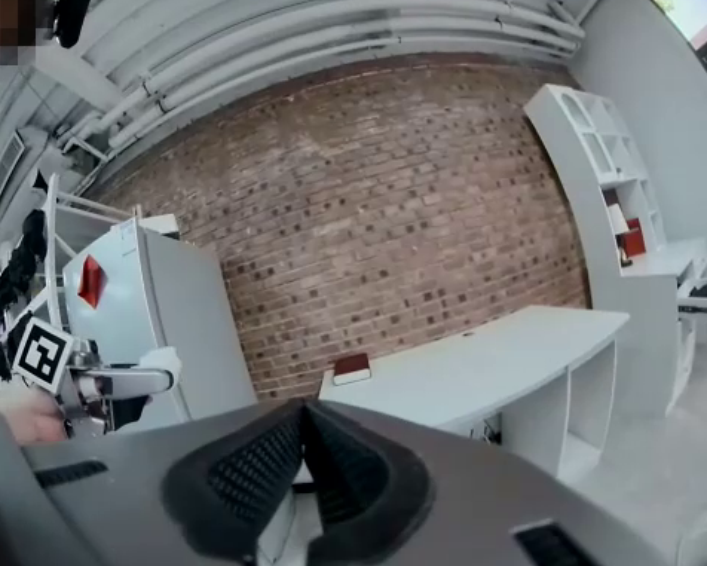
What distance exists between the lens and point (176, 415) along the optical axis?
18.75 inches

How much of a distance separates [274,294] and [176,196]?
923 millimetres

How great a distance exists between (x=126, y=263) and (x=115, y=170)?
5.054 feet

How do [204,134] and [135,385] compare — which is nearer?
[135,385]

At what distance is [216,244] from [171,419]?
0.917m

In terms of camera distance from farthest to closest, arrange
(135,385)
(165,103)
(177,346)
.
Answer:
(165,103) → (177,346) → (135,385)

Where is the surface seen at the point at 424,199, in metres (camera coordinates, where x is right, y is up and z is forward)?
(0.379, 0.434, 1.149)

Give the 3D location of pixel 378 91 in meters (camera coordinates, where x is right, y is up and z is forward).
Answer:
(0.199, 1.185, 1.165)

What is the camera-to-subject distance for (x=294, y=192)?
1.114 meters

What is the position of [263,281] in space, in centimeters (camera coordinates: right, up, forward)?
(-46.3, 0.9, 109.1)

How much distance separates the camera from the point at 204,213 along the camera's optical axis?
42.67 inches

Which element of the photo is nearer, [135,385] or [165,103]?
[135,385]

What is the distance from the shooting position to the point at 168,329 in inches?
21.62

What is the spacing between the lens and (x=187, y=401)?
536mm

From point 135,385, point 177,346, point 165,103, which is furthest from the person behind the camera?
point 165,103

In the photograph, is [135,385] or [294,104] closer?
[135,385]

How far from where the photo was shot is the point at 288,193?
1112mm

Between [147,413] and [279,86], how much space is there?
6.103ft

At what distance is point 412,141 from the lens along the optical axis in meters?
1.159

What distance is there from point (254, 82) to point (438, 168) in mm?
1286

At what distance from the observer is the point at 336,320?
1105 millimetres

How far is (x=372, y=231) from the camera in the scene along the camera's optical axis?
3.699 ft

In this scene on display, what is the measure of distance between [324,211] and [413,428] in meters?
1.137
